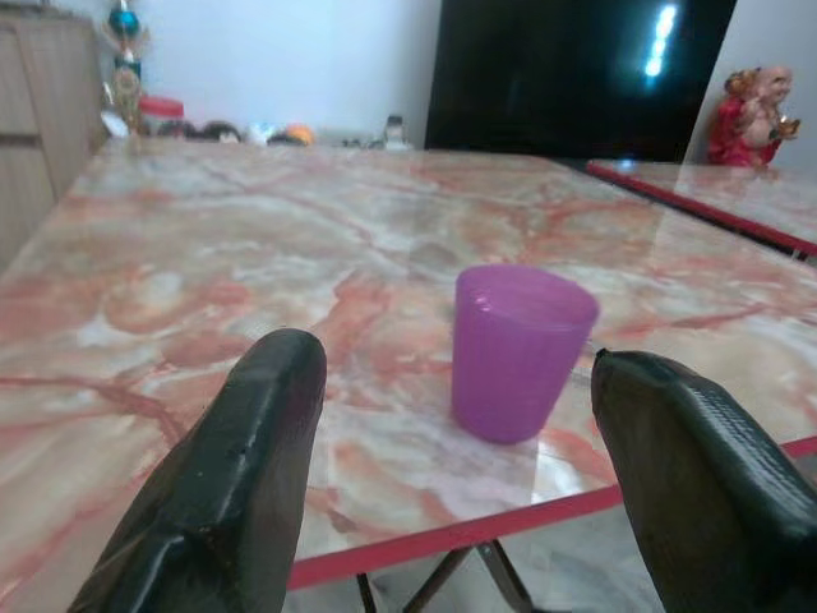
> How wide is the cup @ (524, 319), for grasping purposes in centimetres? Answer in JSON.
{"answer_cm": 6.3}
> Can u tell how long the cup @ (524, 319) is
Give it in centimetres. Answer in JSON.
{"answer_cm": 9.9}
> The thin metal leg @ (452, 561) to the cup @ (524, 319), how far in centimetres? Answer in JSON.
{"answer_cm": 57.0}
